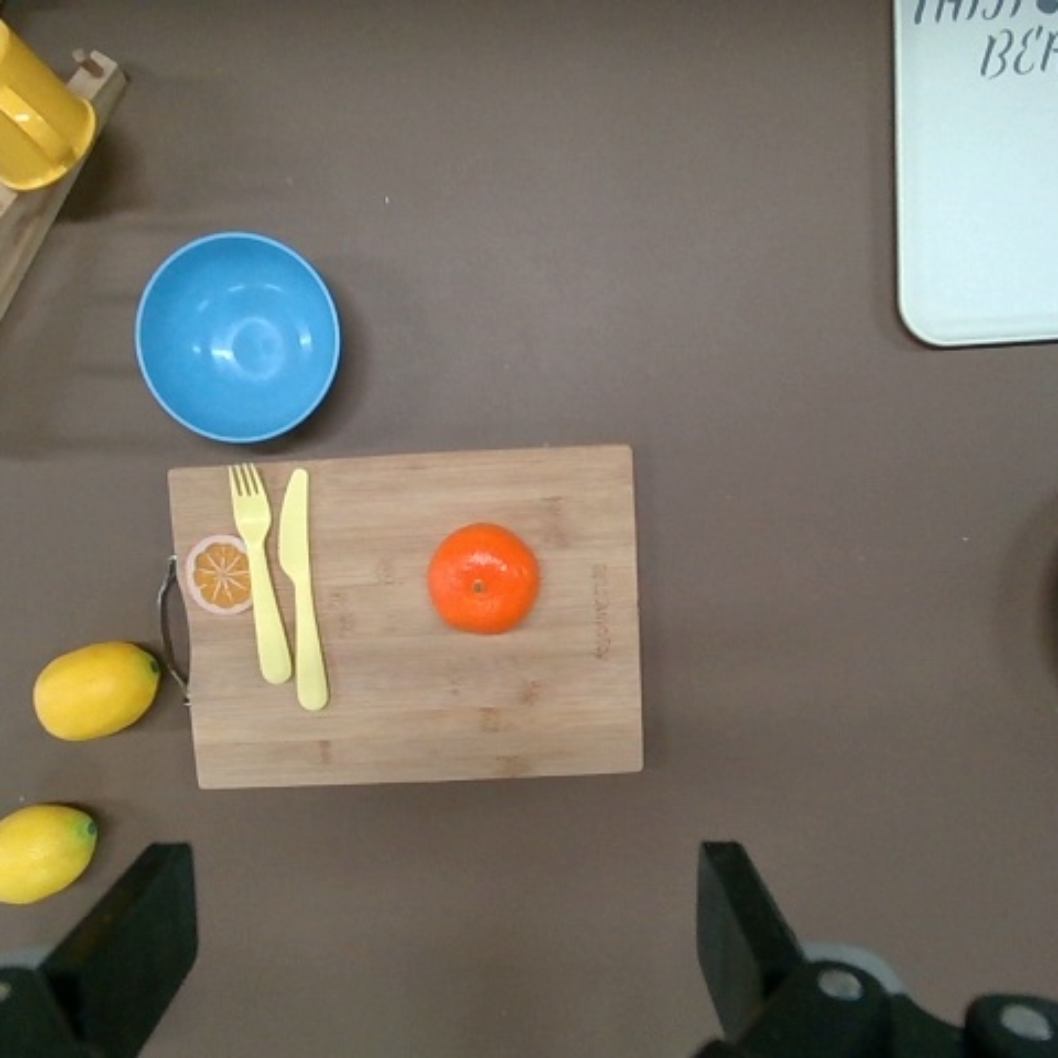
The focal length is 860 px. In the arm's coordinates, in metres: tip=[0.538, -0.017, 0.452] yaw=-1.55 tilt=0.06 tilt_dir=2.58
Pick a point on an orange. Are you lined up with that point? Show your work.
Orange: pixel (483, 571)
Where the gripper would land: (508, 548)
Gap right in the image ≈ -0.016 m
Gap up in the image ≈ -0.014 m
Image right, in the arm's axes = (cos(yaw), sin(yaw)) = (cos(-1.55), sin(-1.55)) = (0.021, -1.000)
Image up, in the arm's axes = (-sin(yaw), cos(yaw)) = (1.000, 0.021)
Move = gap right × image right + gap up × image up = -0.016 × (0.021, -1.000) + (-0.014) × (1.000, 0.021) = (-0.014, 0.016) m
Goal = tip + move = (0.538, -0.017) + (-0.014, 0.016) = (0.524, -0.001) m
Length of the move = √((-0.014)² + 0.016²) = 0.021 m
Lined up (within 0.02 m)? 0.021 ≥ 0.02, so no
